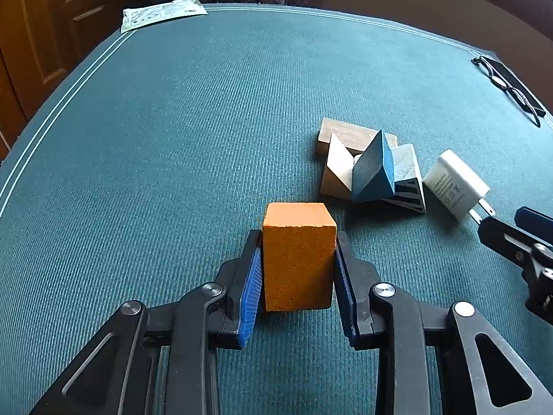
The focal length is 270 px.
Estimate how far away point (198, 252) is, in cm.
13.6
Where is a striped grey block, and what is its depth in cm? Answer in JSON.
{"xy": [408, 177], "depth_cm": 14.8}
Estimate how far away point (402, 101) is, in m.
0.26
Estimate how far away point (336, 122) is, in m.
0.20
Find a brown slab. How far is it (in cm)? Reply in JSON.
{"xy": [348, 135], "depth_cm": 19.0}
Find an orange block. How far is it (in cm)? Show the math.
Position in the image: (299, 257)
Endpoints: (261, 257), (334, 257)
Apparent span = 334 − 261 = 73 px
Physical span ≈ 3.0 cm
Distance from the camera = focal length × physical span / apparent span = 270 × 3.0 / 73 = 11.1 cm
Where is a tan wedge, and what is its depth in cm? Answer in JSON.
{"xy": [336, 168], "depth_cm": 15.7}
